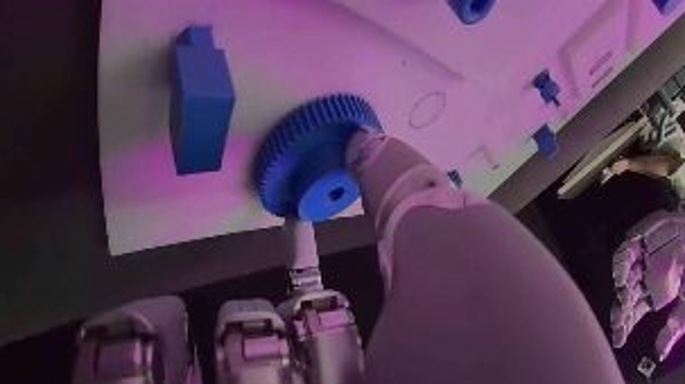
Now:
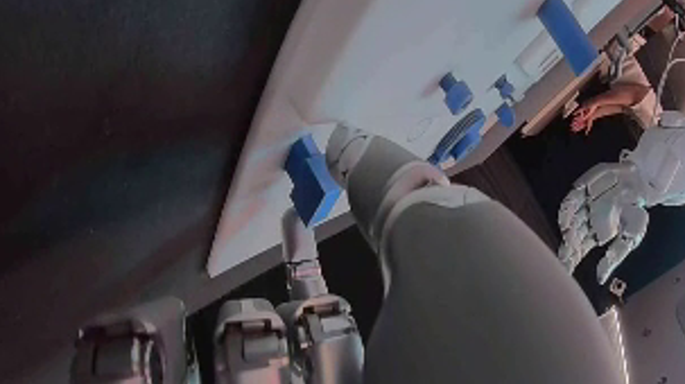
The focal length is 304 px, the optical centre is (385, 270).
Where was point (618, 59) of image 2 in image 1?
[660, 123]
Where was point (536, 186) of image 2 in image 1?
[569, 255]
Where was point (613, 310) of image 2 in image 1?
out of view
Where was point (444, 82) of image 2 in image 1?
out of view
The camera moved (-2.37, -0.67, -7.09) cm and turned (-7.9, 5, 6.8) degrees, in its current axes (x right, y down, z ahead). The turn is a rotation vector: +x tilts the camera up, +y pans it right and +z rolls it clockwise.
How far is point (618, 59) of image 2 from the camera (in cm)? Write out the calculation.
Match in image 1: (660, 123)
Lens distortion: too large to triangulate
Depth ~ 104.6 cm
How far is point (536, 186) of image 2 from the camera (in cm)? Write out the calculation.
Match in image 1: (569, 255)
Lens distortion: too large to triangulate
Depth ~ 259.8 cm
